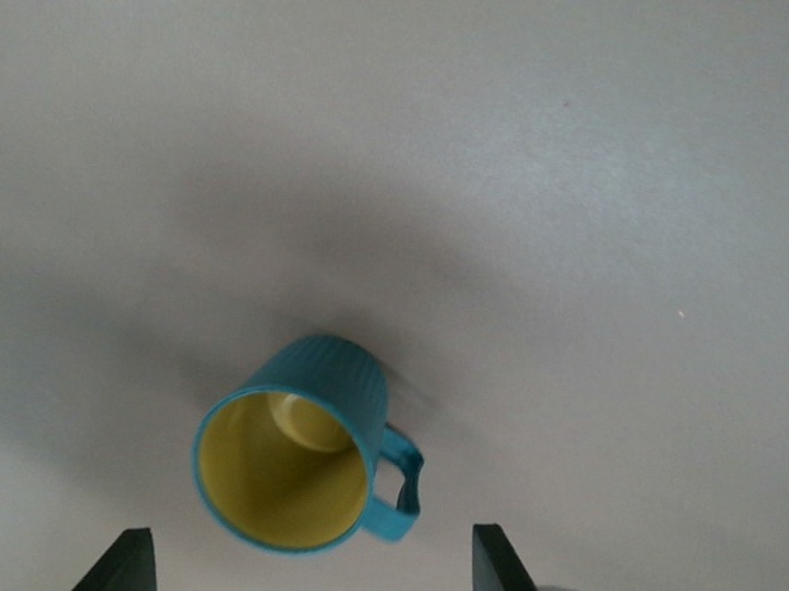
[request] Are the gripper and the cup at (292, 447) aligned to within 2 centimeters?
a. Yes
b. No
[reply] b. No
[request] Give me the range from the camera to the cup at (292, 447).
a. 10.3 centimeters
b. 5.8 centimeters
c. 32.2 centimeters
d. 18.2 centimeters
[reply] c. 32.2 centimeters
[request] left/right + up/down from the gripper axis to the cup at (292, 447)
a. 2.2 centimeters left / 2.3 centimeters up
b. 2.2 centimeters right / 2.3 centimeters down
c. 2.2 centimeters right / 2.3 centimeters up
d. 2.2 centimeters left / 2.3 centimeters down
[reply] d. 2.2 centimeters left / 2.3 centimeters down
